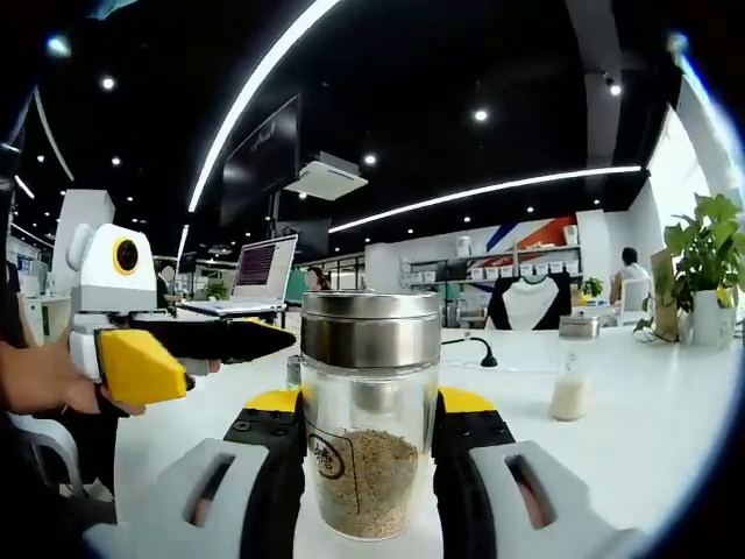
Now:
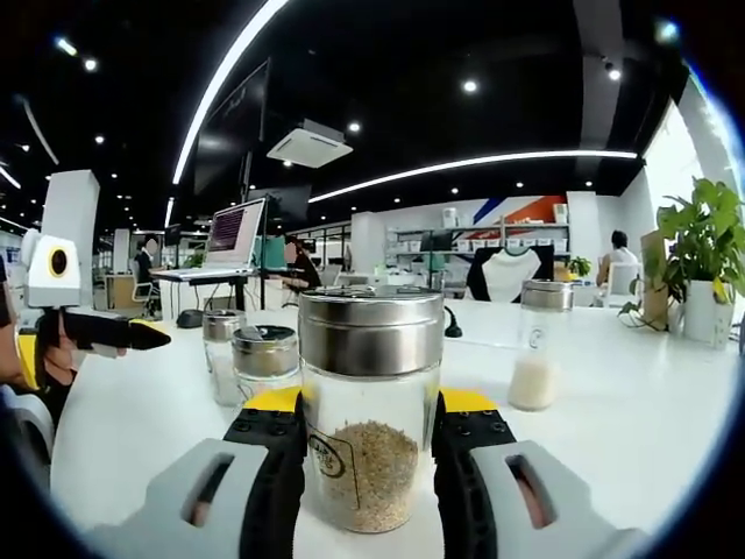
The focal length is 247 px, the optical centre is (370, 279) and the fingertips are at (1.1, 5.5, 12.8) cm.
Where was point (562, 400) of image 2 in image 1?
[590, 411]
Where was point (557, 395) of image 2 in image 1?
[588, 407]
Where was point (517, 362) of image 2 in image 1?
[557, 382]
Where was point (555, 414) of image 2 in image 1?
[584, 423]
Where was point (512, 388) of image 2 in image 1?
[553, 403]
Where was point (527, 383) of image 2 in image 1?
[566, 398]
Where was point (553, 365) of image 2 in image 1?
[584, 381]
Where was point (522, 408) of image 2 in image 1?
[560, 419]
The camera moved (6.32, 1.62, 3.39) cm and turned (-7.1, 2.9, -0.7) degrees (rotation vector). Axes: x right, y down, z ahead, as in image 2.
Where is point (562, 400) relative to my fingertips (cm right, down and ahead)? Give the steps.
Match in image 1: (590, 411)
Lens distortion: too large to triangulate
Depth by eye ≈ 17.1 cm
Right of the camera ≈ 19.7 cm
Down from the camera ≈ 12.4 cm
From the fingertips = (right, down, depth) - fingertips = (19.7, 12.4, 17.1) - (1.1, 5.5, 12.8) = (18.6, 6.9, 4.3) cm
Between the fingers? no
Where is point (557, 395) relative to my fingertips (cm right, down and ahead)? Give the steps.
Match in image 1: (588, 407)
Lens distortion: too large to triangulate
Depth by eye ≈ 18.4 cm
Right of the camera ≈ 19.9 cm
Down from the camera ≈ 12.4 cm
From the fingertips = (right, down, depth) - fingertips = (19.9, 12.4, 18.4) - (1.1, 5.5, 12.8) = (18.8, 6.9, 5.6) cm
Between the fingers? no
